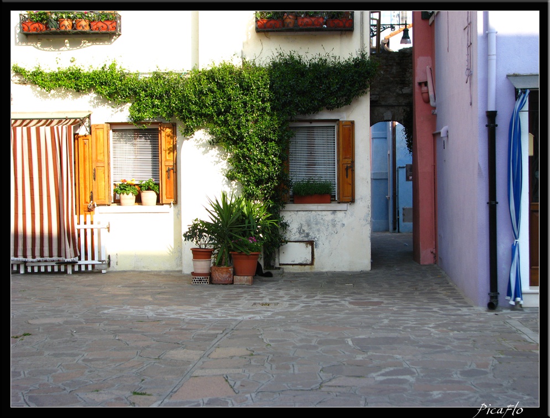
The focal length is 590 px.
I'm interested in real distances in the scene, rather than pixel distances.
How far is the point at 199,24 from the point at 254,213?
11.5 feet

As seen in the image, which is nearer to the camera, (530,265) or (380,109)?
(530,265)

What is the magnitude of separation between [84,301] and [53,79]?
4.59 m

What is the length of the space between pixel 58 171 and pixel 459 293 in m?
6.88

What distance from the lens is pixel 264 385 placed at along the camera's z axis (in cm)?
450

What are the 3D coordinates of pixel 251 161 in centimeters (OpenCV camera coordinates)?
(-40, -82, 1021)

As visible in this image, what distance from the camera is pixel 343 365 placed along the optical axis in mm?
5023

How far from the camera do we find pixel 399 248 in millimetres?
14383

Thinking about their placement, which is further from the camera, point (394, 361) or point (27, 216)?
point (27, 216)

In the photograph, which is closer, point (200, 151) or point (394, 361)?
point (394, 361)

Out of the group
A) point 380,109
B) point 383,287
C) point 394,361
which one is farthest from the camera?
point 380,109

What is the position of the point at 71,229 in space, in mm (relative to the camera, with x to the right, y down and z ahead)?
(-3551, 362, 10344)

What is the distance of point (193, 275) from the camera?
9602mm

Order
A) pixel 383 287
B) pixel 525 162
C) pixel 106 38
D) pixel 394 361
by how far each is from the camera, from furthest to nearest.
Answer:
pixel 106 38, pixel 383 287, pixel 525 162, pixel 394 361

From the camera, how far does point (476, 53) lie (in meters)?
7.16

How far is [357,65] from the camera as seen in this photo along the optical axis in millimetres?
10320

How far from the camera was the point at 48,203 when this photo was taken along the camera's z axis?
33.7 ft

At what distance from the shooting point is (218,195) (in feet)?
34.8

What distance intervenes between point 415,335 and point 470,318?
108cm

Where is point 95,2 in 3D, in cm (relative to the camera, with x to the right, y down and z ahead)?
(-120, -137, 394)

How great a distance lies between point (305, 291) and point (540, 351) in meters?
4.54

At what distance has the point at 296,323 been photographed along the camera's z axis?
6.69m

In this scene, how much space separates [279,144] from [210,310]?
3767 millimetres
